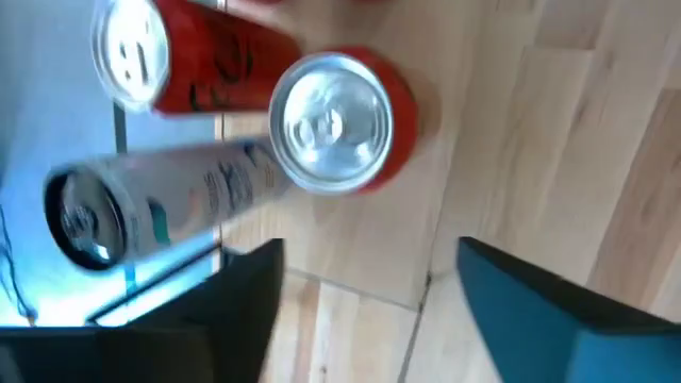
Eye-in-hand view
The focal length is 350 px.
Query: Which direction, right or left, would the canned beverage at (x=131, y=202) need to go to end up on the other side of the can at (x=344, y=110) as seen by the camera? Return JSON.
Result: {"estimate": "right"}
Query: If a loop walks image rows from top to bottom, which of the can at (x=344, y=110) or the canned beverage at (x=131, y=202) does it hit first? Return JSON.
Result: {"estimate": "the can"}
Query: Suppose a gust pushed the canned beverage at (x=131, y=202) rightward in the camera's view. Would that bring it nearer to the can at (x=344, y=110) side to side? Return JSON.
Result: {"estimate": "yes"}
